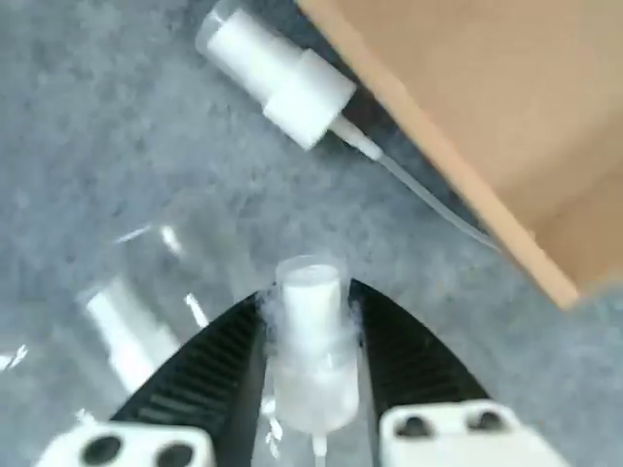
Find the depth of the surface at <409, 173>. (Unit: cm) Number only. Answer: 13.9
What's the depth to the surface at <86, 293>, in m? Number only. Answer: 0.162
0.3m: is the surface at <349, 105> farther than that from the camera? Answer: No.
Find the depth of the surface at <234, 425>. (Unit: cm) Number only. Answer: 8.6
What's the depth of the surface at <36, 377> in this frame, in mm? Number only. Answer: 178
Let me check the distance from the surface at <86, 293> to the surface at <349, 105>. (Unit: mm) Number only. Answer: 116
